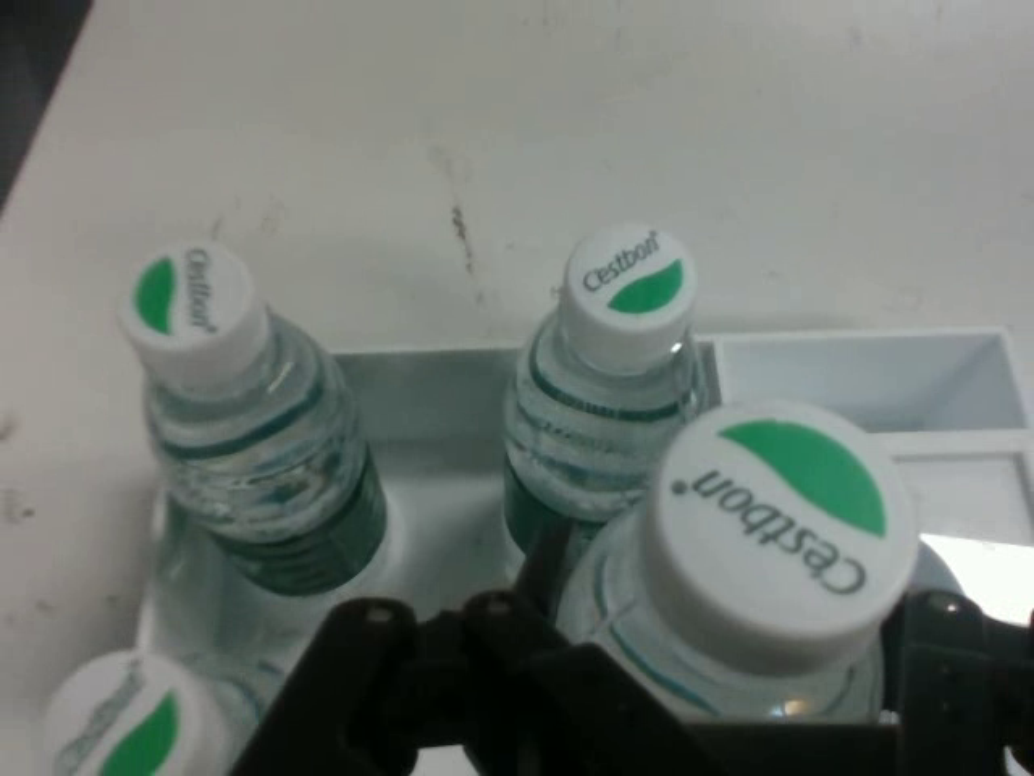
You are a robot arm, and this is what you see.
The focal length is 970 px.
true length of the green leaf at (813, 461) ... 0.8 inches.
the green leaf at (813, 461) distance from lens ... 5.3 inches.
